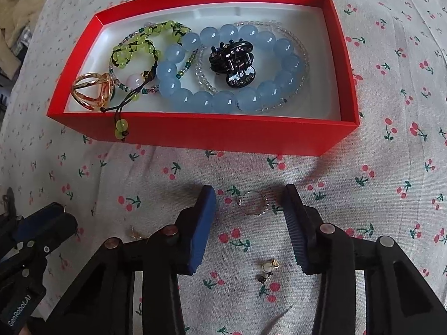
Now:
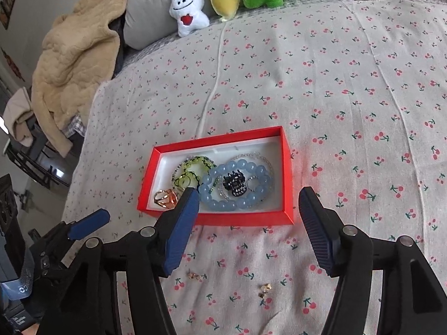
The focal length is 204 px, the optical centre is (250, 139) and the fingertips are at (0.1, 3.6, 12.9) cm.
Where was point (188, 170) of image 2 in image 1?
[142, 41]
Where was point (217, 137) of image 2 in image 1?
out of view
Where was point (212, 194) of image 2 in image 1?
[182, 81]
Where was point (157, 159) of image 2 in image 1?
[95, 34]
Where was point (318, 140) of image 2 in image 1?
[353, 41]
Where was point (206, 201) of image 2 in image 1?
[170, 92]
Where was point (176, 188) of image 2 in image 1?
[114, 70]
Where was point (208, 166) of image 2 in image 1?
[182, 32]
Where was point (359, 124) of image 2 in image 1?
[403, 42]
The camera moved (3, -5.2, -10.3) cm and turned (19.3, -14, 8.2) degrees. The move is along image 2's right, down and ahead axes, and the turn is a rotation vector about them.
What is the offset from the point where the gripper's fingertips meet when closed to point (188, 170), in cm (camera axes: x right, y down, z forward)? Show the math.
Match in image 1: (142, 41)
Lens distortion: too large to triangulate
Depth by eye ≈ 24.4 cm
Right of the camera ≈ -7.8 cm
Down from the camera ≈ 3.9 cm
Offset = (right, down, depth) - fingertips = (-7.8, 3.9, 24.4) - (0.1, 3.6, 12.9) = (-7.9, 0.3, 11.5) cm
Would closing now pinch that exact spot? no
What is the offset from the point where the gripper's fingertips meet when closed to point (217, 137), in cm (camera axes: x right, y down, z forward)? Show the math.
Match in image 1: out of view, so can't triangulate
Depth by eye ≈ 23.8 cm
Right of the camera = (x - centre x) × depth / focal length = (217 - 250) × 23.8 / 204 = -3.9 cm
Down from the camera = (y - centre y) × depth / focal length = (137 - 139) × 23.8 / 204 = -0.2 cm
Offset = (right, down, depth) - fingertips = (-3.9, -0.2, 23.8) - (0.1, 3.6, 12.9) = (-4.0, -3.8, 10.9) cm
Would closing now pinch that exact spot? no
